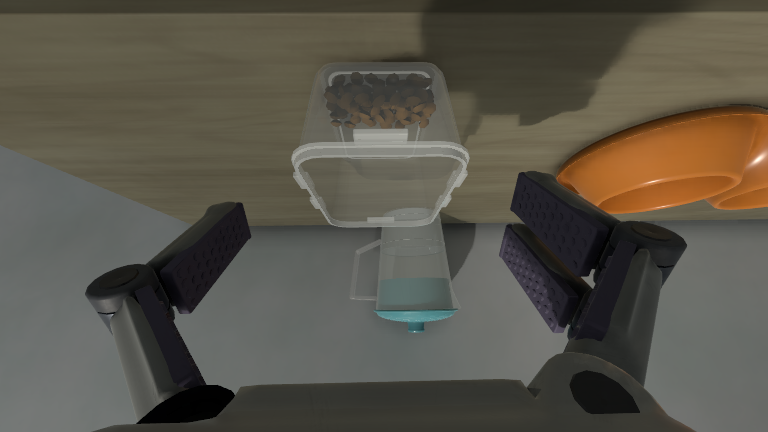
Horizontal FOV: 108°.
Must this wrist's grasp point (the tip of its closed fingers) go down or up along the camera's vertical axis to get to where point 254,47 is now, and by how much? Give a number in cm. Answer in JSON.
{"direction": "up", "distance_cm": 9.3}

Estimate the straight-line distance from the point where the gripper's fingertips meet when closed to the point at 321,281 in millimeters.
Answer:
388

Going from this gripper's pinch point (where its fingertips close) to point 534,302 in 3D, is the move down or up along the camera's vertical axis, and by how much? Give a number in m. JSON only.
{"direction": "down", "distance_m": 0.034}

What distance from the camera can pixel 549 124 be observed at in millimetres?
225

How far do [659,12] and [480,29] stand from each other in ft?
0.285

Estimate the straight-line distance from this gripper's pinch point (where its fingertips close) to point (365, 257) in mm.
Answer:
377

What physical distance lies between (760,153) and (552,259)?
0.294 metres

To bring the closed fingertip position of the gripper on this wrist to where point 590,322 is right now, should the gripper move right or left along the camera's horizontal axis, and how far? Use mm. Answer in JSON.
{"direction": "right", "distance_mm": 40}

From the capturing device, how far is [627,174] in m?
0.241

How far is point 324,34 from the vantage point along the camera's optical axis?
5.78 inches

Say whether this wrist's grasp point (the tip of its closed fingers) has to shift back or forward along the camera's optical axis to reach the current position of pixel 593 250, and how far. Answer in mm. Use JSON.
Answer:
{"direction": "back", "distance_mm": 48}

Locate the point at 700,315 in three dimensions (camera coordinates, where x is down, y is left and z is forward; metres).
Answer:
(0.169, -0.537, 0.476)

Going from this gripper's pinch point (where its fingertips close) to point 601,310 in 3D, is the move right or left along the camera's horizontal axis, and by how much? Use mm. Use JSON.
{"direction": "right", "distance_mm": 44}

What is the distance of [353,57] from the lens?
6.33 inches

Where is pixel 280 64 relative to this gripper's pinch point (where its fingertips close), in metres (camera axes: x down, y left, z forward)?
(-0.090, 0.058, 0.034)

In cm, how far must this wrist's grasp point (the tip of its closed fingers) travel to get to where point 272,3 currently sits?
11.8

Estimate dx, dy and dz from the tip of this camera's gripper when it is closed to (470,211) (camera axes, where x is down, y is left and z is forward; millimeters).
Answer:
(-8, -138, 308)

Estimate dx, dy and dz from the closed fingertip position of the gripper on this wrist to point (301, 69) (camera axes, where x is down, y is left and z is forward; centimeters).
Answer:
(-8.9, 4.7, 3.8)

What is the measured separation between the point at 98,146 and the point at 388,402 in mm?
335

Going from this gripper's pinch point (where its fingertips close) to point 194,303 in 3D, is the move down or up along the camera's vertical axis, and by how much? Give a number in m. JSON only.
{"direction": "down", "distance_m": 0.028}
